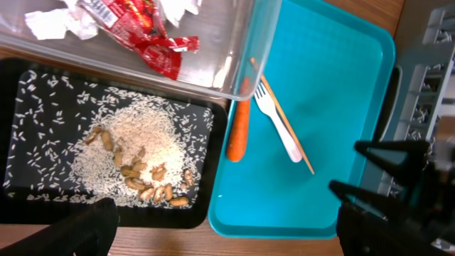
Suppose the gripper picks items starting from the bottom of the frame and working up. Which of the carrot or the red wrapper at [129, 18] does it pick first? the carrot
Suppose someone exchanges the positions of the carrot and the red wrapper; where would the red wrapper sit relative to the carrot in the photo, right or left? right
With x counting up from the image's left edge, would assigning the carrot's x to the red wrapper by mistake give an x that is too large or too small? too large
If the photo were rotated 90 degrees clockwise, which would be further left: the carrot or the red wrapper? the carrot
